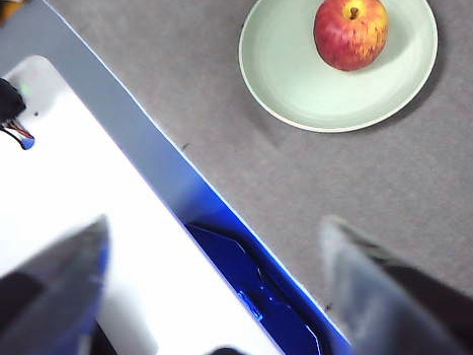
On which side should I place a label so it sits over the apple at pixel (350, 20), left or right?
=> Right.
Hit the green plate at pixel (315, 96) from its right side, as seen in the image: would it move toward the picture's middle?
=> Yes.
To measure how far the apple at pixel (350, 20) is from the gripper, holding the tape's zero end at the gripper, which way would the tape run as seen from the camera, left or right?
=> Right.
